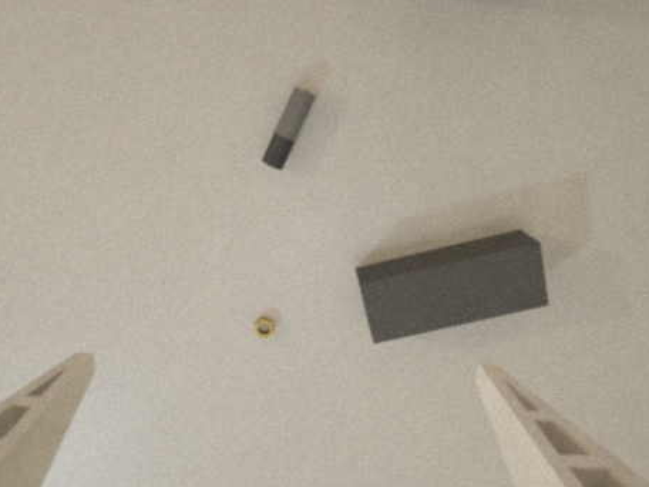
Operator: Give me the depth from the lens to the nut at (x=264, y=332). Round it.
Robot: 0.39 meters
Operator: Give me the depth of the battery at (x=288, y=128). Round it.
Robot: 0.34 meters
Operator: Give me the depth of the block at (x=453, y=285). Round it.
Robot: 0.35 meters
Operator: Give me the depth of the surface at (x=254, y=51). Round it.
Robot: 0.34 meters
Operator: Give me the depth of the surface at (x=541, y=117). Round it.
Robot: 0.36 meters
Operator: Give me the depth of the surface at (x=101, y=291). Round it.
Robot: 0.38 meters
